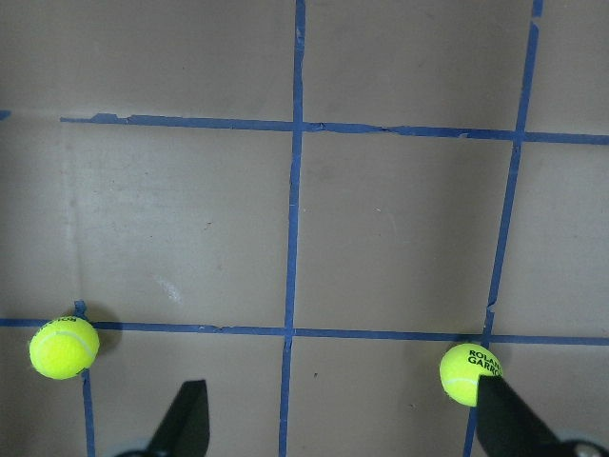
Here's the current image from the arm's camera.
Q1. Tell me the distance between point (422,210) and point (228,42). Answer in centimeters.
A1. 27 cm

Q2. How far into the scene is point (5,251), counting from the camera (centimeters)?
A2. 50 cm

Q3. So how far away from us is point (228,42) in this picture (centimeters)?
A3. 45 cm

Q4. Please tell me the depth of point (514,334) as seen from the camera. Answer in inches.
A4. 21 in

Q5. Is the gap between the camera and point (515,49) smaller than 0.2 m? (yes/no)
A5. no

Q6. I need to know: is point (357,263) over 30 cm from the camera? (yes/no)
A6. yes

